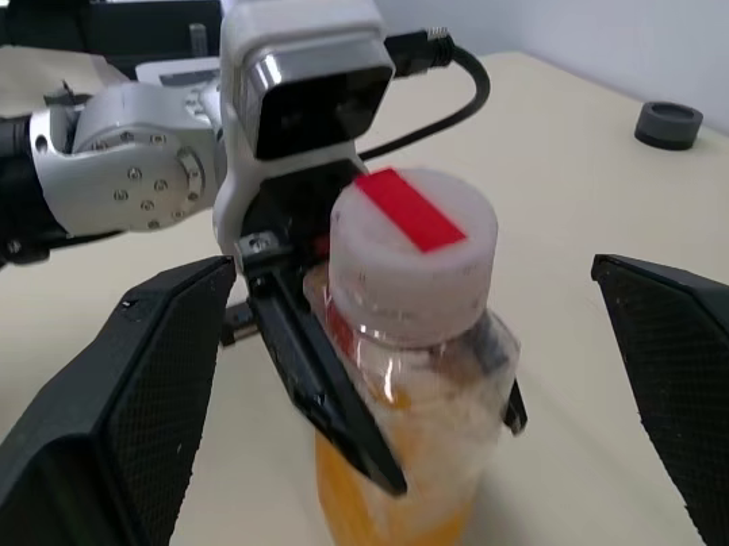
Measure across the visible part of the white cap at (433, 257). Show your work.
Real size ≈ 3.8 cm
Opposite edges: (331, 254), (492, 260)
Size in the image = √((492 − 331)² + (260 − 254)²) = 161 px
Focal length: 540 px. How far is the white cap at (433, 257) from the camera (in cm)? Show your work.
Distance = focal length × real size / size in the image = 540 × 3.8 / 161 = 12.7 cm
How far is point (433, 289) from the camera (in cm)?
12.0
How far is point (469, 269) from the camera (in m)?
0.120
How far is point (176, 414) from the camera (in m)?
0.072
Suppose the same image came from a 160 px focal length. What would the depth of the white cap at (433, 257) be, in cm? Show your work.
Distance = focal length × real size / size in the image = 160 × 3.8 / 161 = 3.8 cm
